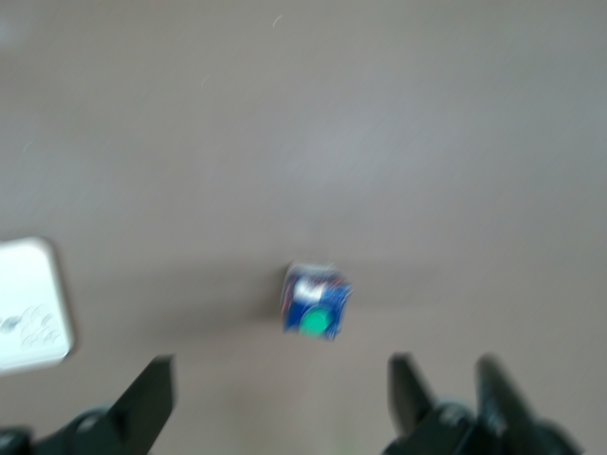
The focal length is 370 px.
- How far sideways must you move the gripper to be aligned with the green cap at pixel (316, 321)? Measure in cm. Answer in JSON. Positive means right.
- {"right_cm": 2.6}
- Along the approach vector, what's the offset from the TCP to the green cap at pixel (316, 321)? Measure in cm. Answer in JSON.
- {"value_cm": 27.6}
